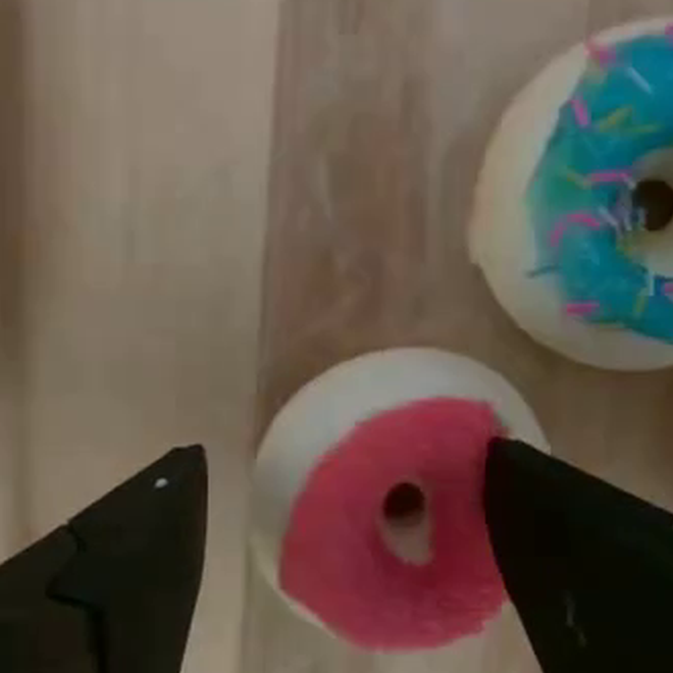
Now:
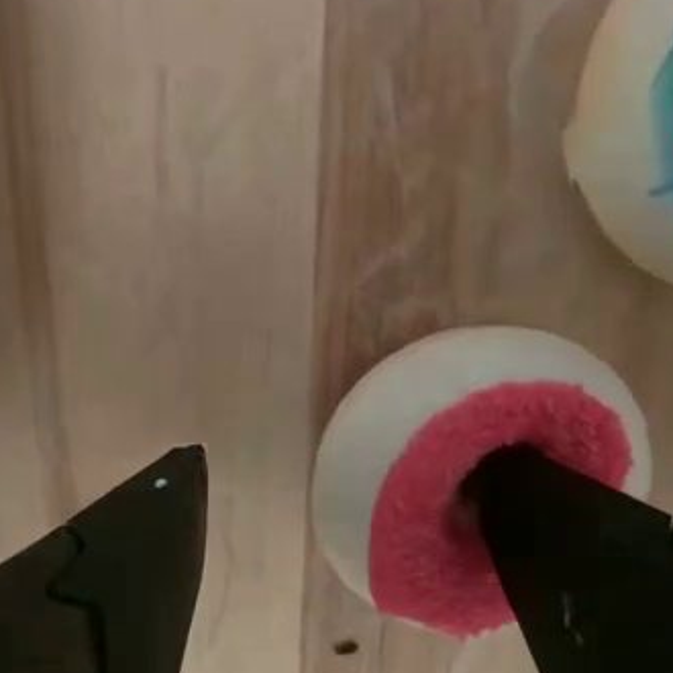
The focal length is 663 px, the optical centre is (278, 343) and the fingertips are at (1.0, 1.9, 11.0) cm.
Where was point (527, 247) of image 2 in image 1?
[444, 318]
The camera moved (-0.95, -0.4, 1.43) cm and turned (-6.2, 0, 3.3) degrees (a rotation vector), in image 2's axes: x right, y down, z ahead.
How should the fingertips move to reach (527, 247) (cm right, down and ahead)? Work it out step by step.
In image 1: (444, 318)
Lens distortion: small
Without the rotation = (444, 318) rotated by (6.2, 0, -3.3) degrees = (442, 236)
Disparity in x = 442 − 527 = -85 px
Pixels from centre = 442 − 278 = 164 px
Depth = (focal length × move right − pixels from centre × move ahead) / disparity = (663 × (-0.95) − 164 × 1.43) / (-85) = (-629.85 − 234.52) / (-85) = -864.37 / (-85) = 10.2 cm
Right of the camera = (x − centre x) × depth / focal length = (527 − 278) × 10.2 / 663 = 3.8 cm
Down from the camera = (y − centre y) × depth / focal length = (247 − 343) × 10.2 / 663 = -1.5 cm
From the fingertips = (right, down, depth) − fingertips = (3.8, -1.5, 10.2) − (1.0, 1.9, 11.0) = (2.8, -3.4, -0.8) cm
Between the fingers? no
